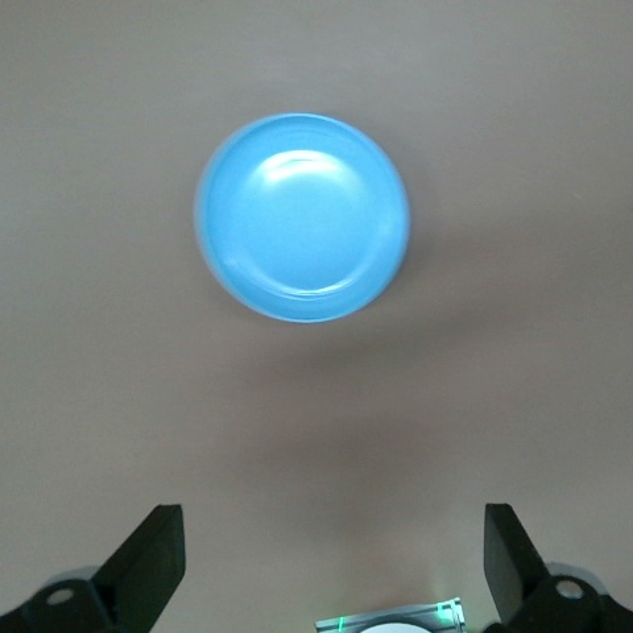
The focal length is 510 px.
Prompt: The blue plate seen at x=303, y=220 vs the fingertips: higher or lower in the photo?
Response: higher

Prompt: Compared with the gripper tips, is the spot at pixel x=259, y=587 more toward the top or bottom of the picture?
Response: bottom

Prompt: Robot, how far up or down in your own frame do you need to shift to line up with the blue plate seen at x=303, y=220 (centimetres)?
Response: up: 13.2

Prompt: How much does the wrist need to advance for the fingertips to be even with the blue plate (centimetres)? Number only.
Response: 35.2

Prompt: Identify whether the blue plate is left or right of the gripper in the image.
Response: left

